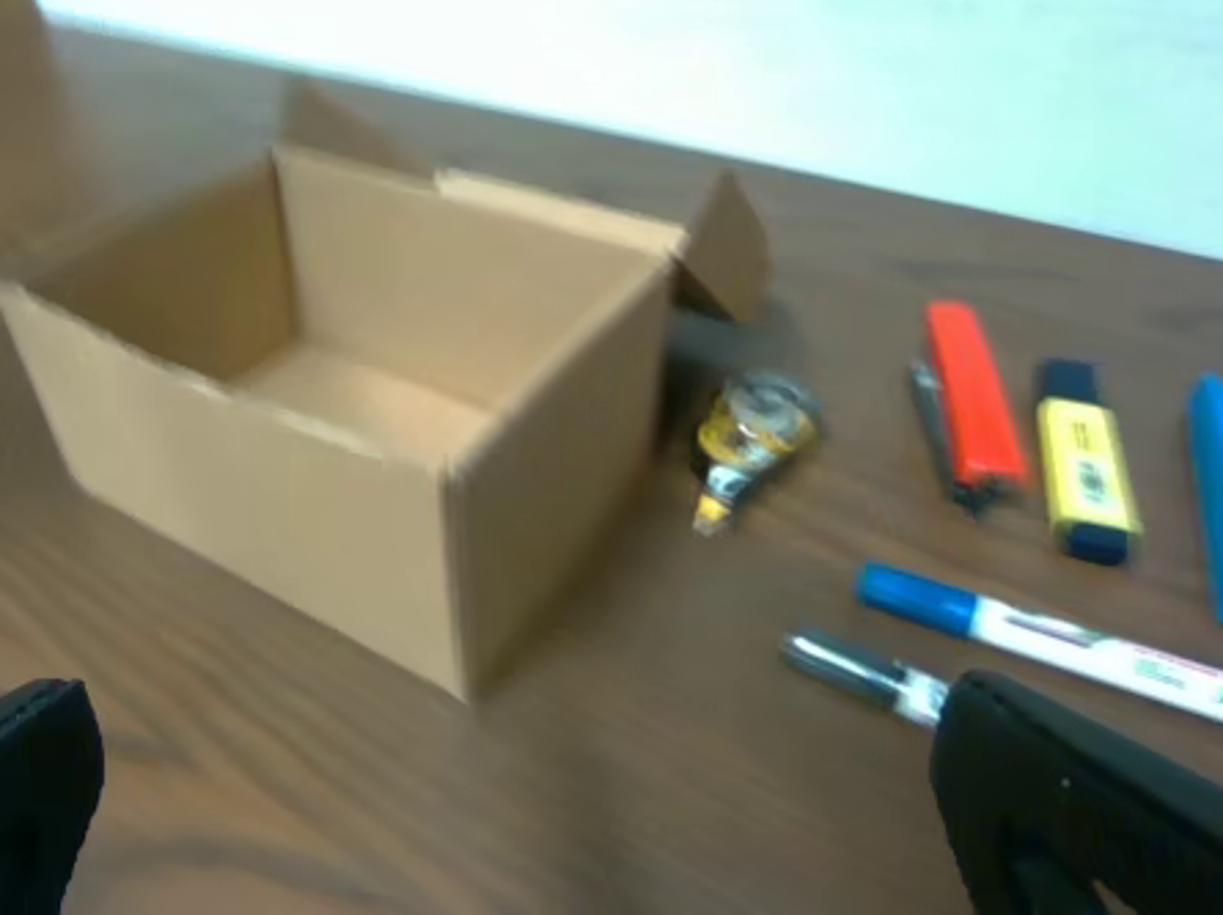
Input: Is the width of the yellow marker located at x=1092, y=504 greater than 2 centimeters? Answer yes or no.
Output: Yes
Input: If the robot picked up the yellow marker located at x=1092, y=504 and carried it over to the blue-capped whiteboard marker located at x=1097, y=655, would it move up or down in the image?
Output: down
